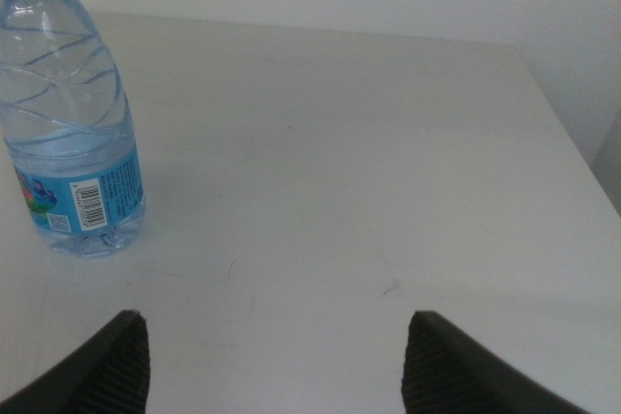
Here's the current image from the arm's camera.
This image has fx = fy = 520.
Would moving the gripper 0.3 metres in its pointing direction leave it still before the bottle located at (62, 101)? No.
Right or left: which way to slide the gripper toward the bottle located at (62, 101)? Left, I think.
